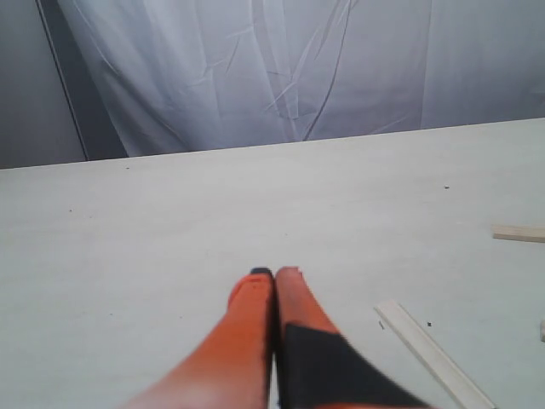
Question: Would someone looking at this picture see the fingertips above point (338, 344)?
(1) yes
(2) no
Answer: (1)

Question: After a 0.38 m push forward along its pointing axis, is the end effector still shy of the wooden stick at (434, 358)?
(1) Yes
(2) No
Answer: (2)

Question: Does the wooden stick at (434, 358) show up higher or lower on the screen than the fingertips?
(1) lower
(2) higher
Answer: (1)

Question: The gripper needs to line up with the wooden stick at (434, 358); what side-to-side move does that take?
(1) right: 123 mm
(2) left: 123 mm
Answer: (1)

